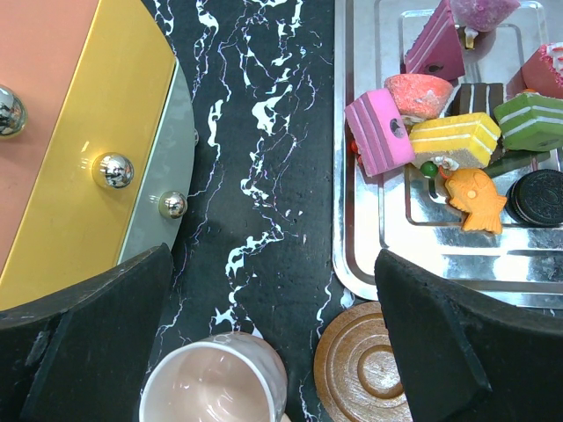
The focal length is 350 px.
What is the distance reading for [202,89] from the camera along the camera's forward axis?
367mm

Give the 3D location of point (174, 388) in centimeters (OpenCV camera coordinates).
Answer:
(-7.4, 12.8, 25.0)

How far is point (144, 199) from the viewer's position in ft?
0.822

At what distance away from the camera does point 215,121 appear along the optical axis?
1.168 ft

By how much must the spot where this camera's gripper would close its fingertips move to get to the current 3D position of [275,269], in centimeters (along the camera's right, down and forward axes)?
(0.2, 3.2, 16.3)

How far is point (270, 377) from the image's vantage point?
0.224 m

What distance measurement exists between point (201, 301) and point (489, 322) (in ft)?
0.911

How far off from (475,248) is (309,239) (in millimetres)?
140

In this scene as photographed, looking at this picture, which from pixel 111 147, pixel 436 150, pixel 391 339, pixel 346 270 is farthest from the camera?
pixel 346 270

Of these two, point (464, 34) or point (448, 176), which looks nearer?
point (448, 176)

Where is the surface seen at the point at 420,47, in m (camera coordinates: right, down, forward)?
(0.126, -0.143, 0.294)

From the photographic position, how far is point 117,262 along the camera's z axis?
0.232 meters

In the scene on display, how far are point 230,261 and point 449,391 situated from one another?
0.824 feet

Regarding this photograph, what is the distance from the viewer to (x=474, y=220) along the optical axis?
11.09 inches

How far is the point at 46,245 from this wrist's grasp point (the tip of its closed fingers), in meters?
0.119

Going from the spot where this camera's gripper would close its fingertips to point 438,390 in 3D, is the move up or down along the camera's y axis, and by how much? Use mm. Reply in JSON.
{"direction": "down", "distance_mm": 28}

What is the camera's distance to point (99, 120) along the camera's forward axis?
19.7 centimetres

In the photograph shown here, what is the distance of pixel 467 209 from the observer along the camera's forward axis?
284mm

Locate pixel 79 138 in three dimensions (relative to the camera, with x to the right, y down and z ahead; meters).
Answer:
(-0.106, -0.041, 0.185)

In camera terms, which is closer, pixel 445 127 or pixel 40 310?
pixel 40 310

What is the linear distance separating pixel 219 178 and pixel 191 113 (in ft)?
0.231

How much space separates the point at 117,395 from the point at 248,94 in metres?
0.311

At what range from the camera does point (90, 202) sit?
0.199m

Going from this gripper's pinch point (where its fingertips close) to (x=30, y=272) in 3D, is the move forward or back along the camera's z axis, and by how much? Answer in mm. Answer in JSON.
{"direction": "forward", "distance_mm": 20}

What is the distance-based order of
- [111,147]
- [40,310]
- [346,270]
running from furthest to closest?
[346,270] → [111,147] → [40,310]

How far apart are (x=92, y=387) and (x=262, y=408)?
0.747 feet
